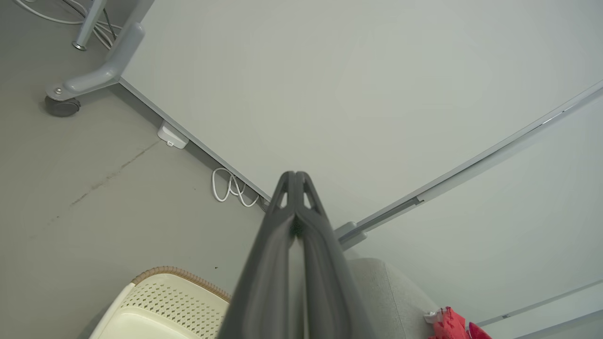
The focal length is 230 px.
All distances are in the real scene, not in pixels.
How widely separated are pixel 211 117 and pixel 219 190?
0.259 m

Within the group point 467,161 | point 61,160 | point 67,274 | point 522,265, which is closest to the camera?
point 67,274

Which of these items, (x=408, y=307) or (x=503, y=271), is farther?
(x=503, y=271)

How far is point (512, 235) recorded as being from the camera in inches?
36.81

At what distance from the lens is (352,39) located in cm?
59.2

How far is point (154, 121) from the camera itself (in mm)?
764

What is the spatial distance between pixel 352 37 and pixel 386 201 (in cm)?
58.2

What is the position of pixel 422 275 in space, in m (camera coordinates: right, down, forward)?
(0.586, 0.548, 1.101)

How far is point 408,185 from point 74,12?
134.7 cm

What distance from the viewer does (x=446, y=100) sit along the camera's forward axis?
2.186ft

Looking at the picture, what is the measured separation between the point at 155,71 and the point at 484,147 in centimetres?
104.5

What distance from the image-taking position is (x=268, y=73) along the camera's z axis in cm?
64.4

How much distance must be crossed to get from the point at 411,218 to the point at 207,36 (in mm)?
935

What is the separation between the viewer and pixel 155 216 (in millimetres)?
581

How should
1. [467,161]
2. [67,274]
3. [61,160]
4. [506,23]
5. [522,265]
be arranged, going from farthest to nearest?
[522,265] → [467,161] → [506,23] → [61,160] → [67,274]

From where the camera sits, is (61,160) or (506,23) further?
(506,23)

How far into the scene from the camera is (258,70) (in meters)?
0.640

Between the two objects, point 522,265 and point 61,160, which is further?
point 522,265

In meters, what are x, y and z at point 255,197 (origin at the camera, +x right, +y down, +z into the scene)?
(-0.188, 0.140, 0.934)

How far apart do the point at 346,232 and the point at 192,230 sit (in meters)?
0.594

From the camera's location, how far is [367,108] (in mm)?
687

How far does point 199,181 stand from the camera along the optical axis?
0.763 m

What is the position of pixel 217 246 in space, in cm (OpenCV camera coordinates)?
(-24.6, 24.5, 67.0)
